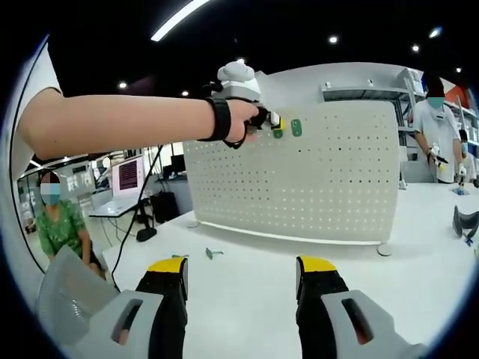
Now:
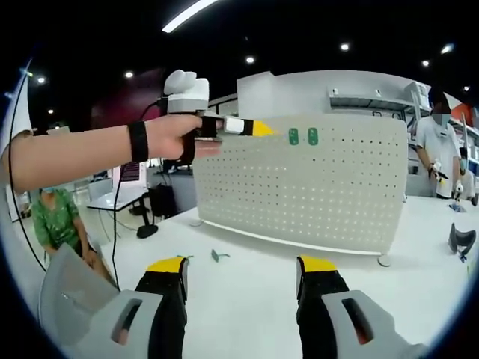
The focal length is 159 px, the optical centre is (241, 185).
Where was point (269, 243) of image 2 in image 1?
[263, 239]
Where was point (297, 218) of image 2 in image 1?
[289, 212]
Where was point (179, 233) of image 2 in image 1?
[176, 235]
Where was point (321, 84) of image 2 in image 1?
[313, 79]
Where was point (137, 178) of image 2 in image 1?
[135, 185]
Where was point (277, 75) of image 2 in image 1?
[269, 74]
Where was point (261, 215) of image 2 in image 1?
[254, 211]
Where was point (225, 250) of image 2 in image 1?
[222, 248]
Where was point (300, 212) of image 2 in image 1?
[292, 205]
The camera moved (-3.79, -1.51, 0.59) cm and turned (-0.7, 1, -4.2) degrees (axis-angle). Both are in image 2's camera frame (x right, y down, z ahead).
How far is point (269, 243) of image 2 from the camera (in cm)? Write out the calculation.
Same point in image 1: (263, 239)
Lens distortion: small
Without the rotation = (263, 239) rotated by (0.7, -1, 4.2) degrees = (256, 238)
Parallax in x = 256 - 269 = -13 px
Pixels from centre = 256 - 241 = 15 px
Depth = (focal length * move right - pixels from centre * move ahead) / parallax = (159 * (-3.79) - 15 * 0.59) / (-13) = (-602.61 - 8.85) / (-13) = -611.46 / (-13) = 47.0 cm
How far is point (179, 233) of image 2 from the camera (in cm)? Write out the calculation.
Same point in image 1: (176, 235)
Lens distortion: too large to triangulate
Depth ≈ 54.5 cm
